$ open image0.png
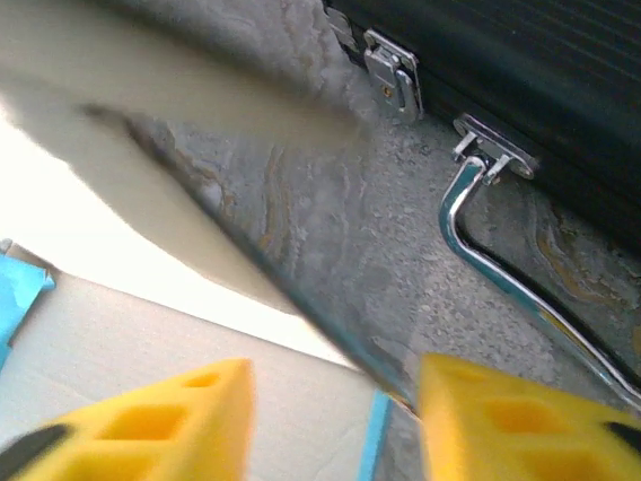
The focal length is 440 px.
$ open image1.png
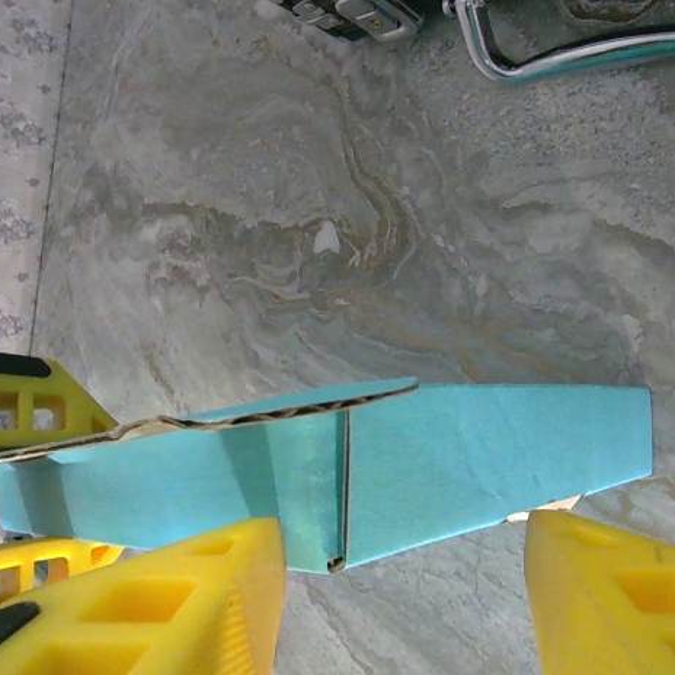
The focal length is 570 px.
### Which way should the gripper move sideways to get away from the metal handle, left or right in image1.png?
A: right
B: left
B

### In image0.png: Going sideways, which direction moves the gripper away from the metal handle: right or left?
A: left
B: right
A

